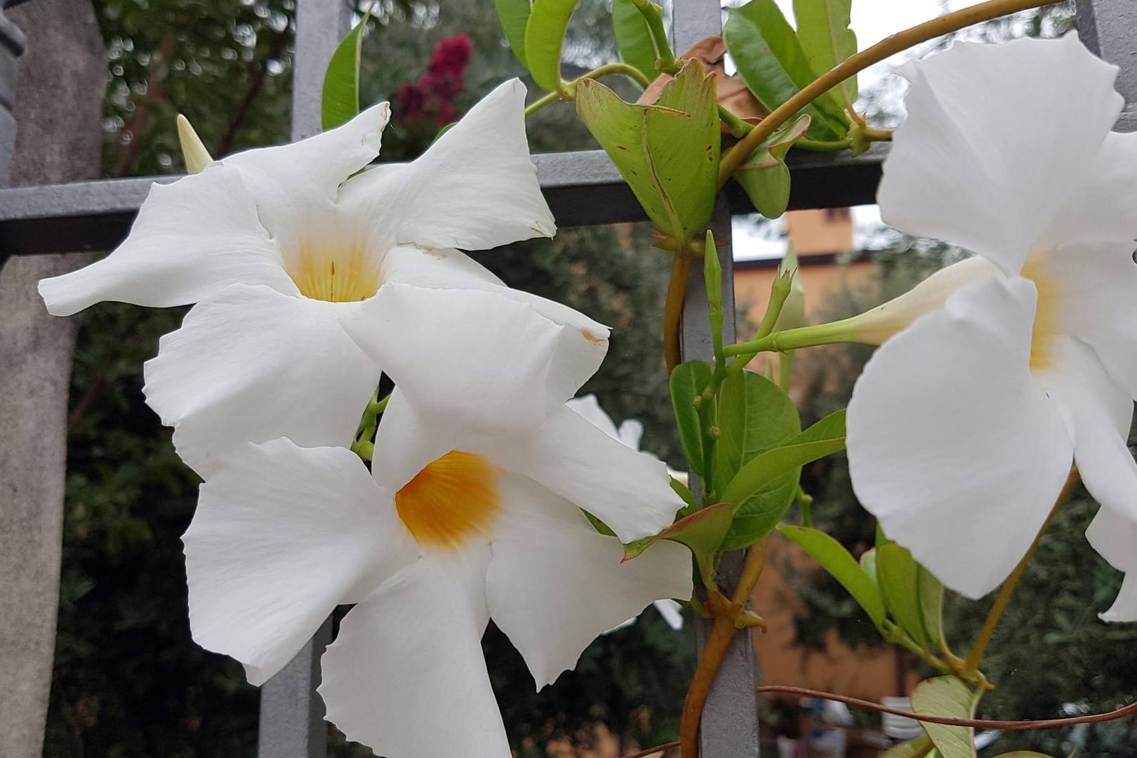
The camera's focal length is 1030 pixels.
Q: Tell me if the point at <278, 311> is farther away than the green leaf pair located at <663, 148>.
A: No
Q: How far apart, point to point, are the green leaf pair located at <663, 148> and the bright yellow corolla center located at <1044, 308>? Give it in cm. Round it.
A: 7 centimetres
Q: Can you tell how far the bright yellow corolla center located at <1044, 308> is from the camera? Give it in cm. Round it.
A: 17 centimetres
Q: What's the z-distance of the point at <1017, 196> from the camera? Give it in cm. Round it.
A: 15 centimetres
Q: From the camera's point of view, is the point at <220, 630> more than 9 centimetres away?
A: Yes
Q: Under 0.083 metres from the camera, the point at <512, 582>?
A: No
